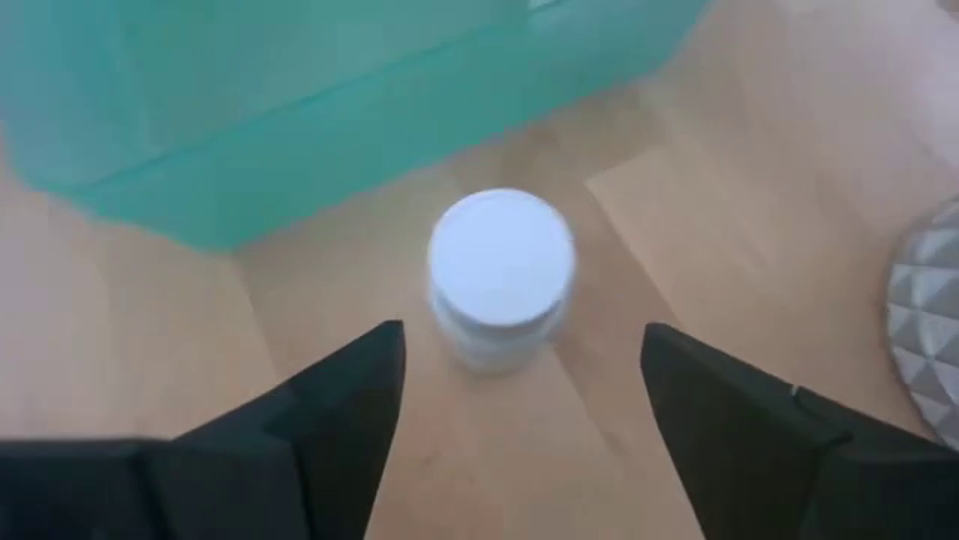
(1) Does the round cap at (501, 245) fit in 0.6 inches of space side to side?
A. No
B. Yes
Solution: A. No
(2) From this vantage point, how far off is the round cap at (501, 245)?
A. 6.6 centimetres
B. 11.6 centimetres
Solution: B. 11.6 centimetres
